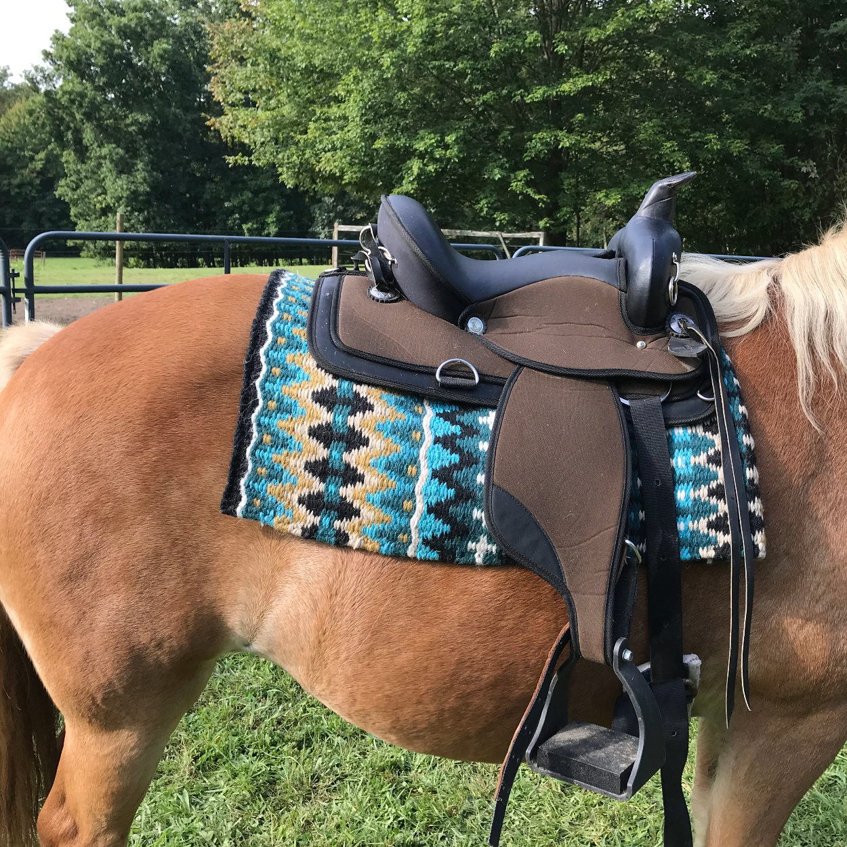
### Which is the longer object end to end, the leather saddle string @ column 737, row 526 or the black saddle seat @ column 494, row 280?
the leather saddle string

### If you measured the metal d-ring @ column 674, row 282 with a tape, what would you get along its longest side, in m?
0.08 m

